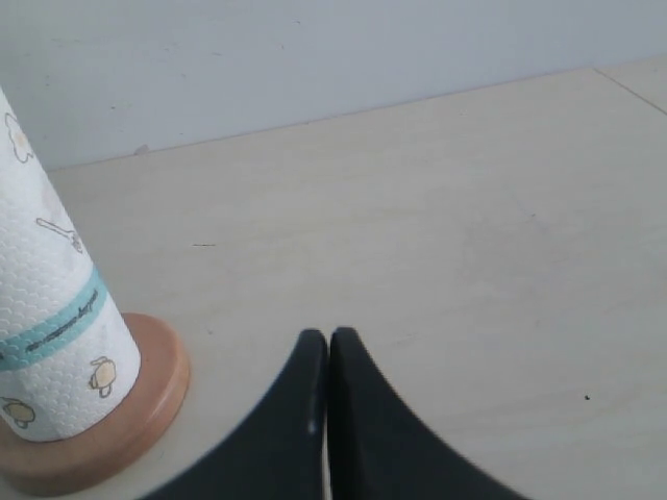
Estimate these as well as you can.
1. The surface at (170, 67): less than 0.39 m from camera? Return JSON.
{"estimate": false}
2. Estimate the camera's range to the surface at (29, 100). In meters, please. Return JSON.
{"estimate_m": 0.63}
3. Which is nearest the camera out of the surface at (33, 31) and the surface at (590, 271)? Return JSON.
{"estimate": "surface at (590, 271)"}
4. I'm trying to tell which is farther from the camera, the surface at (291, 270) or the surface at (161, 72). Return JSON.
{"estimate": "surface at (161, 72)"}
